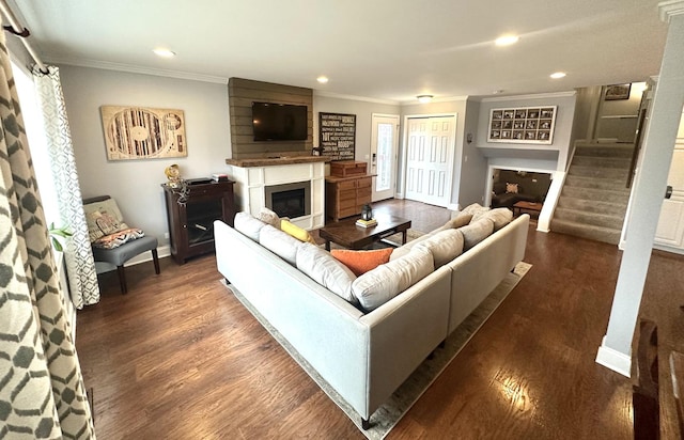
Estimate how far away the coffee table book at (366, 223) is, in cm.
393.8
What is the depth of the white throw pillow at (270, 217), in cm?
301.6
